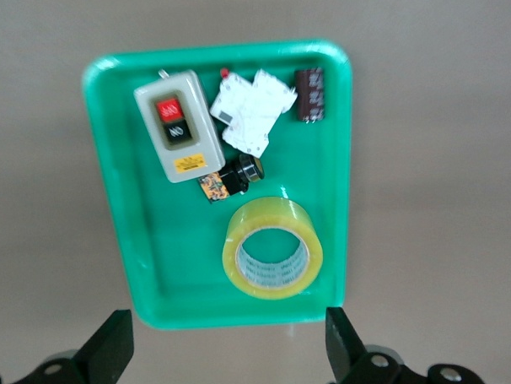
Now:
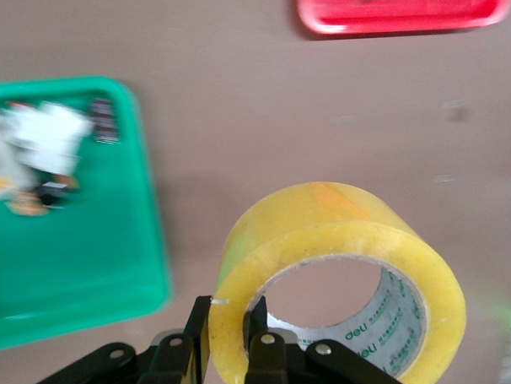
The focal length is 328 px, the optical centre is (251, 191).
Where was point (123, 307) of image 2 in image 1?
[288, 309]
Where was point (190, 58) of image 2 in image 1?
[427, 17]
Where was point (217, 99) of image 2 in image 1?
[448, 73]
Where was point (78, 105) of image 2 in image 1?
[284, 75]
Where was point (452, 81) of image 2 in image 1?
out of view
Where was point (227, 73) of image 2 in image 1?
[471, 37]
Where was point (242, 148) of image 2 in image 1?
[464, 140]
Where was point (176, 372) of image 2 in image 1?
on the gripper
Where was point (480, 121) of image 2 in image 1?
out of view
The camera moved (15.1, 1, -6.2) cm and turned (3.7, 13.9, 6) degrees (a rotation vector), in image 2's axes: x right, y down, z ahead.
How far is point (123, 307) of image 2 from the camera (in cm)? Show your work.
In image 1: (288, 309)
Lens distortion: small
Corrected for the turn = (288, 309) rotated by (-3.7, -13.9, -6) degrees = (222, 333)
Parallax in x = 222 - 123 = 99 px
Pixels from centre = 222 - 251 = -29 px
Depth = (focal length × move right - pixels from centre × move ahead) / parallax = (328 × 15.1 - (-29) × (-6.2)) / 99 = (4952.8 - 179.8) / 99 = 4773 / 99 = 48.2 cm
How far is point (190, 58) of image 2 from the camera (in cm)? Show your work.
In image 1: (427, 17)
Lens distortion: small
Corrected for the turn = (427, 17) rotated by (-3.7, -13.9, -6) degrees = (316, 45)
Parallax in x = 316 - 190 = 126 px
Pixels from centre = 316 - 251 = 65 px
Depth = (focal length × move right - pixels from centre × move ahead) / parallax = (328 × 15.1 - 65 × (-6.2)) / 126 = (4952.8 - (-403)) / 126 = 5355.8 / 126 = 42.5 cm
